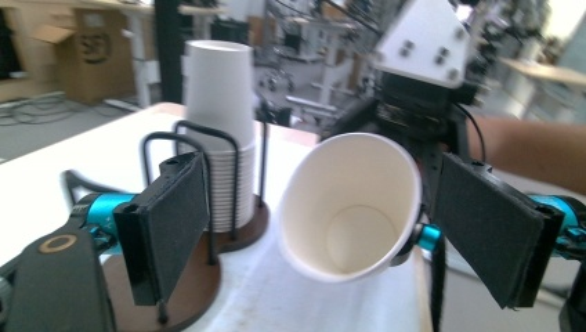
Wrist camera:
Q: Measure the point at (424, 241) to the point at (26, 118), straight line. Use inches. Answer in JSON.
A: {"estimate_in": 104.3}
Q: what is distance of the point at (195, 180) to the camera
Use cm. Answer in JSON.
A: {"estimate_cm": 9.1}
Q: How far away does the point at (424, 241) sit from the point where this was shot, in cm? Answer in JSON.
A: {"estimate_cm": 18.3}
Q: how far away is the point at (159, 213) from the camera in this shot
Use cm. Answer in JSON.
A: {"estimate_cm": 7.0}
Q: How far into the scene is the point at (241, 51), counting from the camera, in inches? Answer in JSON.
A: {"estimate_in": 10.1}
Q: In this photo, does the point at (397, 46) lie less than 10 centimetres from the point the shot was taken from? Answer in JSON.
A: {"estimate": false}
